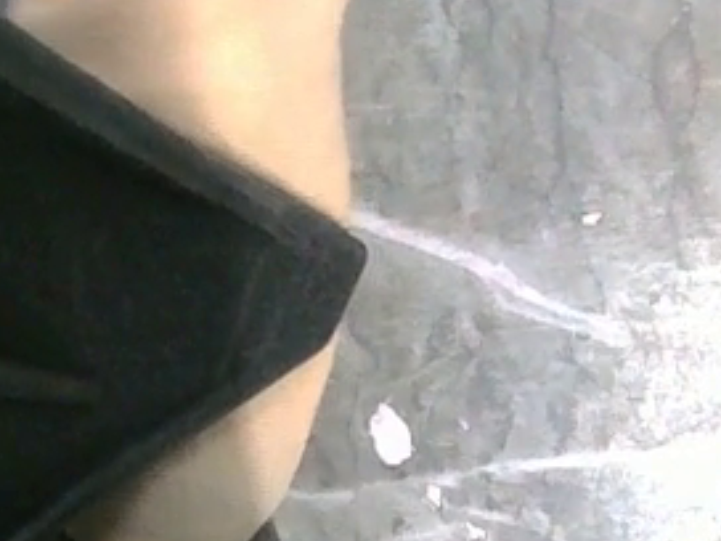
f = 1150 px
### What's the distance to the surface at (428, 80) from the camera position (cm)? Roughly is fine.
~15 cm

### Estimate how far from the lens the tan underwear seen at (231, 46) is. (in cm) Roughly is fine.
~11 cm

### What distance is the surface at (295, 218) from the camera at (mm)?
~113 mm

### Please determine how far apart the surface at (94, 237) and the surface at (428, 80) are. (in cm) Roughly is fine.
~7 cm

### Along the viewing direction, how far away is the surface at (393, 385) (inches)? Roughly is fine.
~6 in

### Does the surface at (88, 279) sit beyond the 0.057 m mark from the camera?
yes

